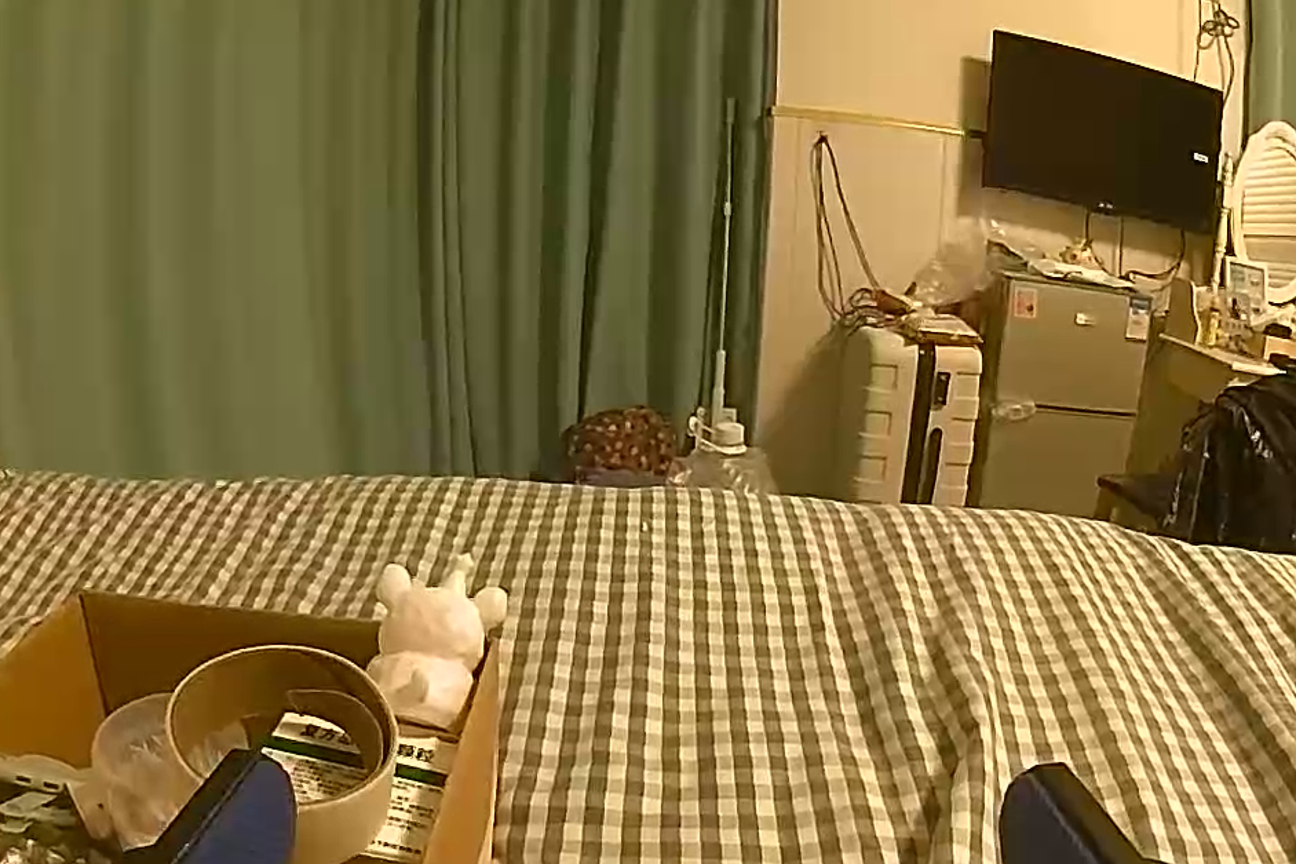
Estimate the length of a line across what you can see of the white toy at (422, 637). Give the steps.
Physical size ≈ 4.3 cm
Endpoints: (380, 633), (484, 644)
Size in the image = √((484 − 380)² + (644 − 633)²) = 105 px
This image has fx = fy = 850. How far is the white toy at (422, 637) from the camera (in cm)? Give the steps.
Depth = focal length × physical size / size in the image = 850 × 4.3 / 105 = 34.8 cm
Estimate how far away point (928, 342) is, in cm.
179.9
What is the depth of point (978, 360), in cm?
178.5
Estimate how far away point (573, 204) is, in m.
2.209
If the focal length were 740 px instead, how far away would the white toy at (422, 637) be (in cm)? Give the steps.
Depth = focal length × physical size / size in the image = 740 × 4.3 / 105 = 30.3 cm
